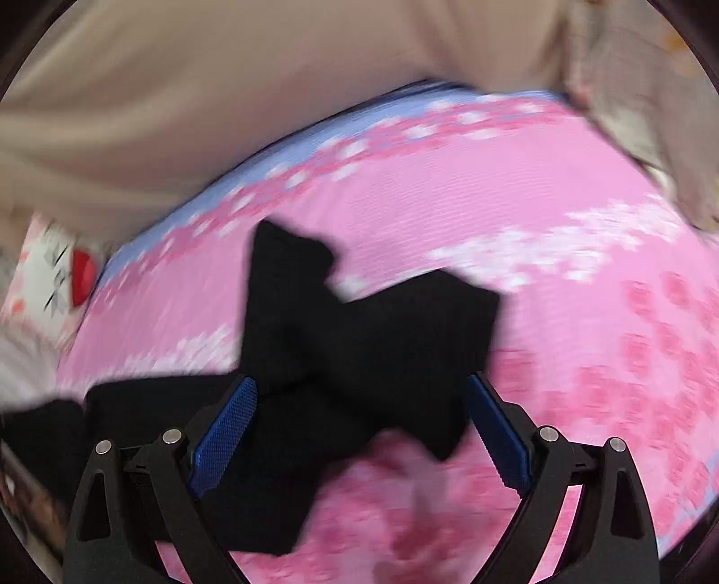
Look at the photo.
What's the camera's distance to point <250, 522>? In this image, the depth of point <250, 522> is roughly 0.133 m.
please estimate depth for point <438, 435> From the viewpoint of this photo, point <438, 435> is 0.134 m away.
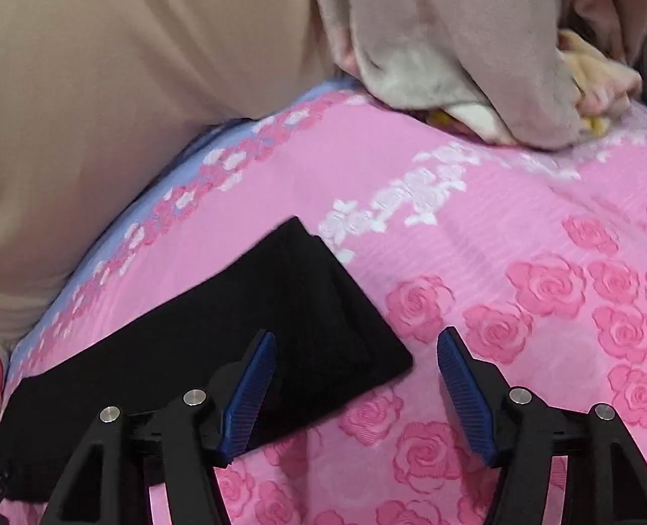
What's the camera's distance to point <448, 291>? In this image, the depth of point <448, 291> is roughly 0.145 m.
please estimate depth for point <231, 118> From the viewpoint of this photo, point <231, 118> is 0.447 m away.
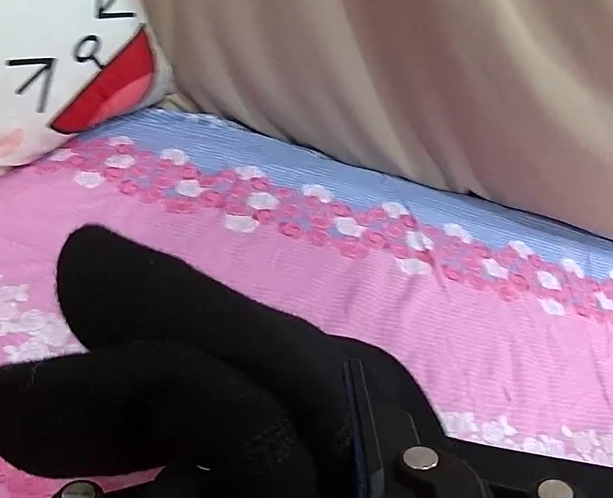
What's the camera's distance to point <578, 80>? In this image, the depth of point <578, 80> is roughly 0.405 m.
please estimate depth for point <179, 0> From the viewpoint of this photo, point <179, 0> is 0.504 m away.
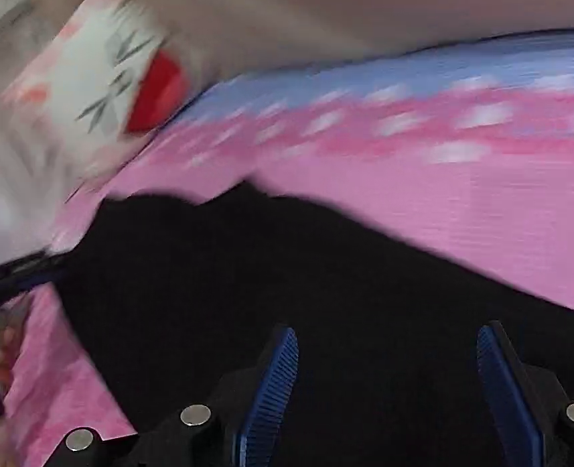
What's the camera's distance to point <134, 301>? In this image, the depth of point <134, 301> is roughly 0.399 m.
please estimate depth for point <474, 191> From the viewpoint of this photo, point <474, 191> is 0.290 m away.
